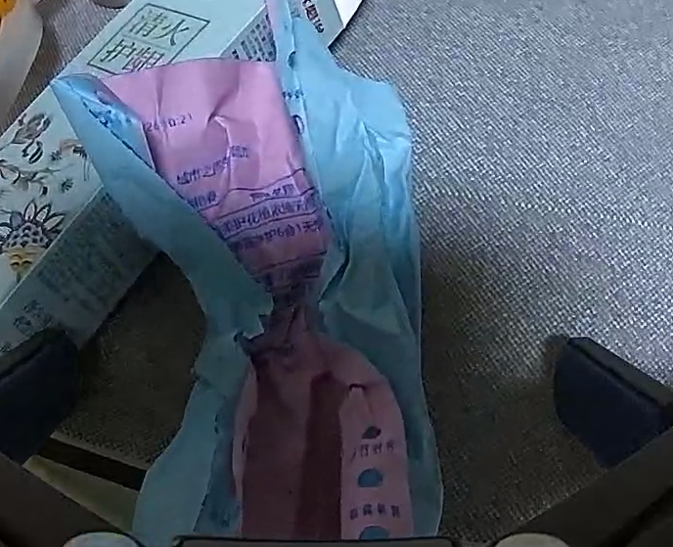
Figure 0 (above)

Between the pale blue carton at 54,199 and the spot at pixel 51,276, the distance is 0.017 metres.
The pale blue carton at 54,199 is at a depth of 0.152 metres.
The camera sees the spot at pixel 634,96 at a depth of 0.188 metres.
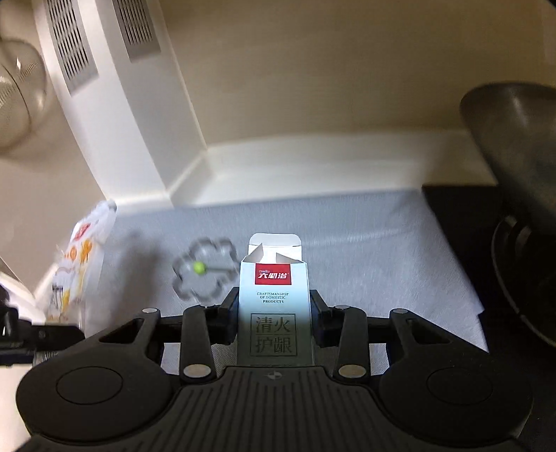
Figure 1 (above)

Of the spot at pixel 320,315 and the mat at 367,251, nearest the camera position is the spot at pixel 320,315.
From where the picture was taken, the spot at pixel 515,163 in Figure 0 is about 0.180 metres away.
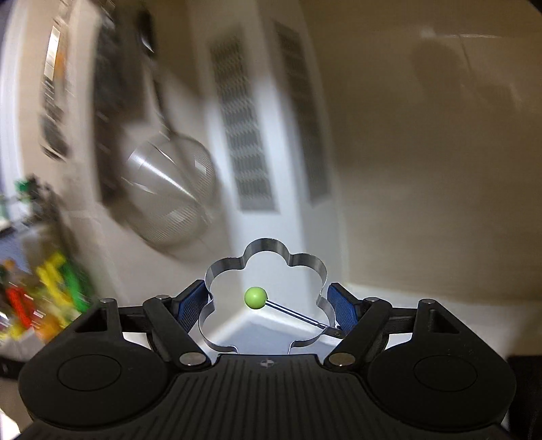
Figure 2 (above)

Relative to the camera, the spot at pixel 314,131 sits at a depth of 0.404 metres.
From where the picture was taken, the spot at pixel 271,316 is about 0.471 metres away.
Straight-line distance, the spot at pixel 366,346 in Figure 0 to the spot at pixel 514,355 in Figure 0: 0.047 metres.
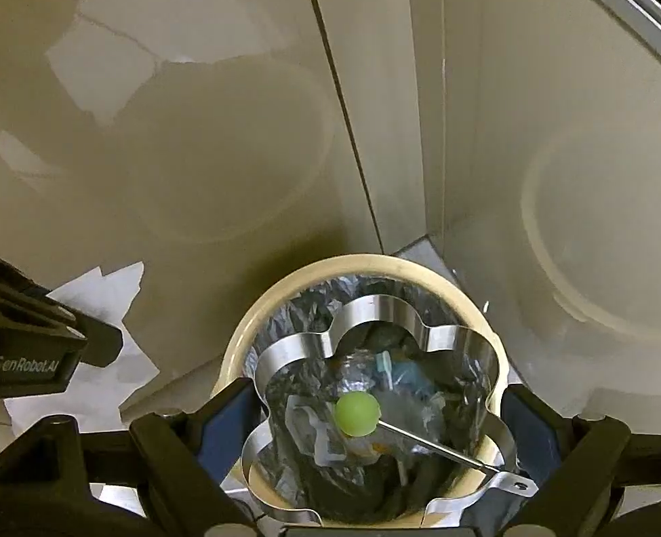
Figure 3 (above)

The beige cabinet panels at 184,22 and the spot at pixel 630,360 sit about 0.363 metres from each other.
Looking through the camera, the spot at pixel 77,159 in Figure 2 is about 0.262 metres away.
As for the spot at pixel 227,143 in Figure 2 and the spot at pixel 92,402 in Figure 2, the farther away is the spot at pixel 227,143 in Figure 2.
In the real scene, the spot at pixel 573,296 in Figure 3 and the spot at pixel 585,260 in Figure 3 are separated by 0.055 metres, point to point.
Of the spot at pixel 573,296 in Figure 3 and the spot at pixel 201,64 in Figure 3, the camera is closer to the spot at pixel 201,64 in Figure 3.
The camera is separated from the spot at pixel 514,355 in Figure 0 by 0.157 metres.
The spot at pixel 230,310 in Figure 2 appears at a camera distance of 0.472 metres.
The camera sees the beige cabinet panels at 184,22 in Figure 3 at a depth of 0.266 metres.
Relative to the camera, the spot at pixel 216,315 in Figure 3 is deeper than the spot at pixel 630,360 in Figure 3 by 0.293 metres.
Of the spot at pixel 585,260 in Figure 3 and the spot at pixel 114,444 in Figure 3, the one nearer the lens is the spot at pixel 114,444 in Figure 3.
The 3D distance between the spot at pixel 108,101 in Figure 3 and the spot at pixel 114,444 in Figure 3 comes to 0.260 metres.
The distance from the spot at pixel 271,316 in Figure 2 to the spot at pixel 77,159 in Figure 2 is 0.428 metres.
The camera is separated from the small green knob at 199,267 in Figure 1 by 0.286 metres.
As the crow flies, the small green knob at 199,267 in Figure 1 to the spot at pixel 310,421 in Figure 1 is 0.263 metres.
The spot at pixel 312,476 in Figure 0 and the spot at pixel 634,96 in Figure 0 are 0.139 metres apart.
